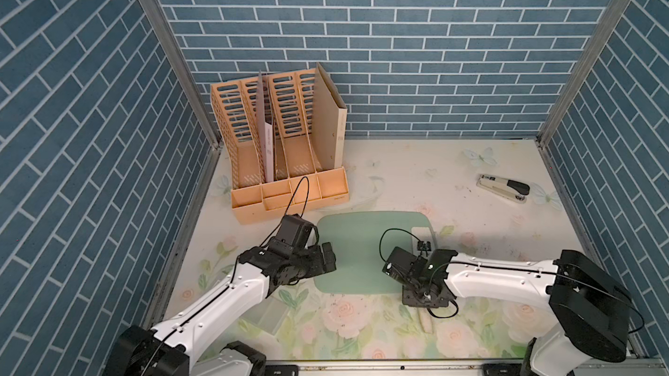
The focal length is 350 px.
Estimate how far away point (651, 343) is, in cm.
81.2
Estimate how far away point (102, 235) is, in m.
0.73
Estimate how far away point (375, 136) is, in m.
1.28
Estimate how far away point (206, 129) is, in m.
1.20
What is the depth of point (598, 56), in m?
0.99
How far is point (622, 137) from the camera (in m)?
0.90
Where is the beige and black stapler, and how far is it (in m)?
(516, 191), 1.051 m
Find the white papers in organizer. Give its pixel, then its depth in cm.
(266, 130), 86.1 cm
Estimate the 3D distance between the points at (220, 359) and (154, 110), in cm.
66.6
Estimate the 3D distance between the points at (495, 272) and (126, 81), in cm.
89.3
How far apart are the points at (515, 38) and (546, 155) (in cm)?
48.7
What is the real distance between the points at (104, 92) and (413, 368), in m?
0.92
